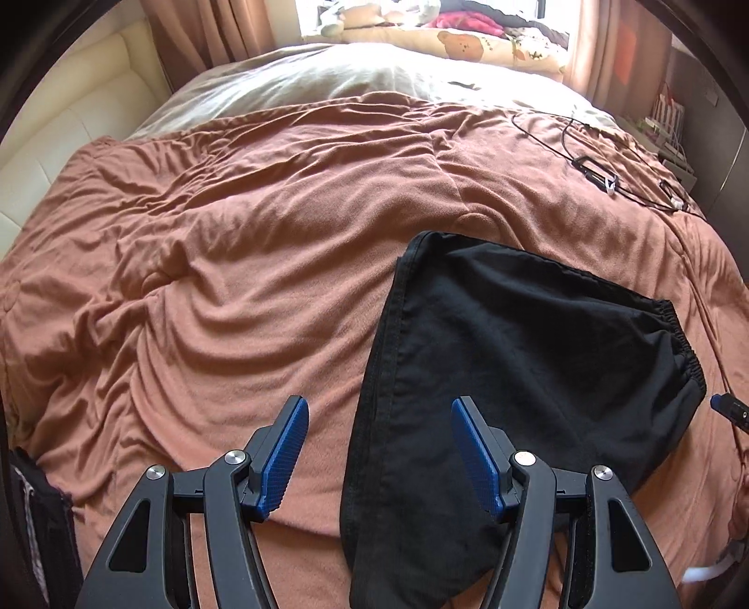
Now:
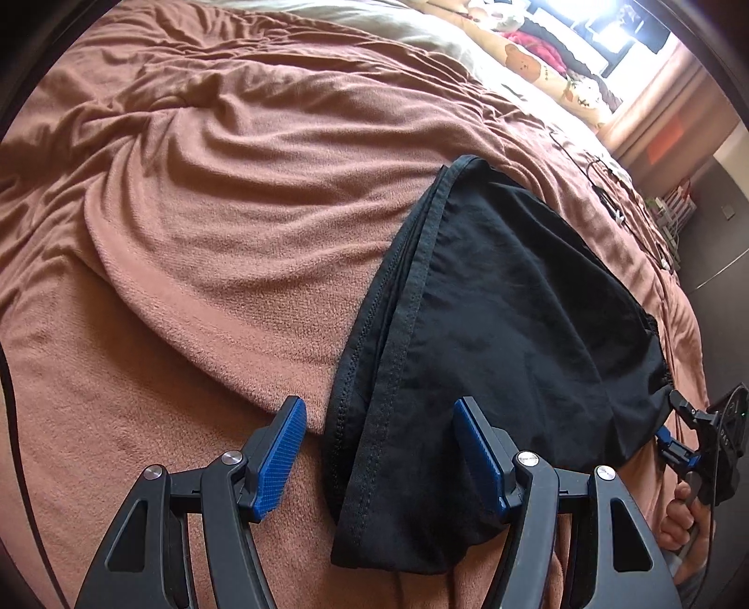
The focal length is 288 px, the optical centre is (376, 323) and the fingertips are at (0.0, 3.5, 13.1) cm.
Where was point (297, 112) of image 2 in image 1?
[258, 256]
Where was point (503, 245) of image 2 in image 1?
[468, 334]
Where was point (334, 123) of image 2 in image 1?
[290, 258]
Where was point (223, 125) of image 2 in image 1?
[206, 297]
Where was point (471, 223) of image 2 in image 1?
[434, 319]
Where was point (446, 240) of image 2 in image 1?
[409, 357]
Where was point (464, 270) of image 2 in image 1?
[431, 379]
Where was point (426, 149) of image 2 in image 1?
[379, 243]
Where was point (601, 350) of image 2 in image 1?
[595, 391]
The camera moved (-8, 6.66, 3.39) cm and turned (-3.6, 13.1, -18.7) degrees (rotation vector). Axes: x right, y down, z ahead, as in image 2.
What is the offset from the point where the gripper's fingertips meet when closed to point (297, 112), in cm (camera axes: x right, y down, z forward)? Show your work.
Same point in image 1: (258, 256)
Lens distortion: too large to triangulate
Depth by eye ≈ 21.5 cm
Right of the camera ≈ -7.6 cm
Down from the camera ≈ -20.5 cm
Offset = (right, down, depth) − fingertips = (-7.6, -20.5, 21.5) − (0.0, 3.5, 13.1) = (-7.6, -24.0, 8.4) cm
If I closed now, would that point be between the fingertips? no
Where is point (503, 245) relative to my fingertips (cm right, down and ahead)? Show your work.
Same point in image 1: (468, 334)
Lens distortion: too large to triangulate
Depth by eye ≈ 19.6 cm
Right of the camera ≈ 9.6 cm
Down from the camera ≈ -5.9 cm
Offset = (right, down, depth) − fingertips = (9.6, -5.9, 19.6) − (0.0, 3.5, 13.1) = (9.6, -9.4, 6.5) cm
If I closed now, would that point be between the fingertips? no
